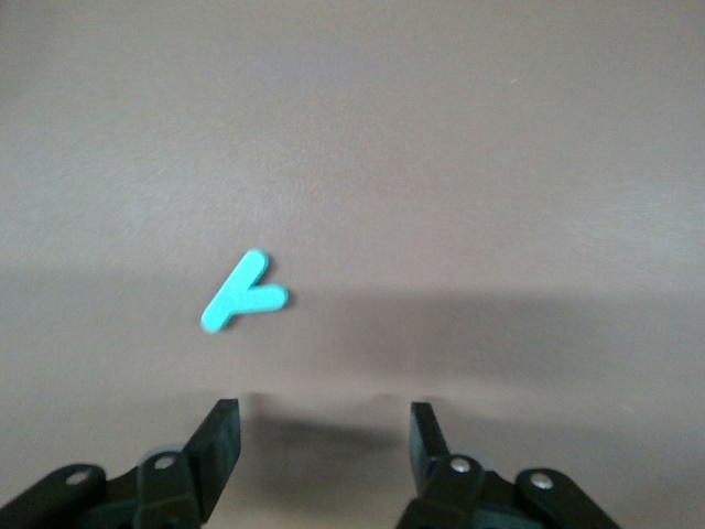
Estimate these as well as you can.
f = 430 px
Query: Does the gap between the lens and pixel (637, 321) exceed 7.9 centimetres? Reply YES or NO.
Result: YES
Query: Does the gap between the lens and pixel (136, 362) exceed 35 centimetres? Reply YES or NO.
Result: NO
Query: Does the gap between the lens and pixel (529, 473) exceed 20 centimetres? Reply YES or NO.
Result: NO
